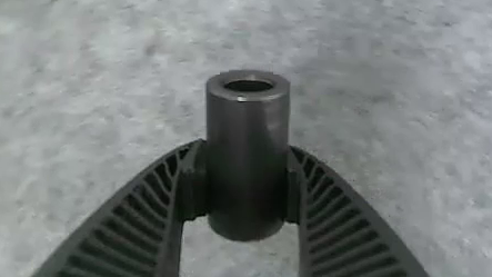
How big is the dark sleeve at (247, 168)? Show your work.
True size ~ 4.4 cm
Edge pixels: (247, 69), (247, 240)
Size in the image = 240 - 69 = 171 px
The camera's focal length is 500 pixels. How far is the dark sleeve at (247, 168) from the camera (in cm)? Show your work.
Depth = focal length * true size / size in the image = 500 * 4.4 / 171 = 12.9 cm
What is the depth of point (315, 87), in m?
0.238
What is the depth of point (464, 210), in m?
0.220
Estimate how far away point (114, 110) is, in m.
0.230
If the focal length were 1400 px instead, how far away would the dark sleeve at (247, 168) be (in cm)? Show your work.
Depth = focal length * true size / size in the image = 1400 * 4.4 / 171 = 36.0 cm
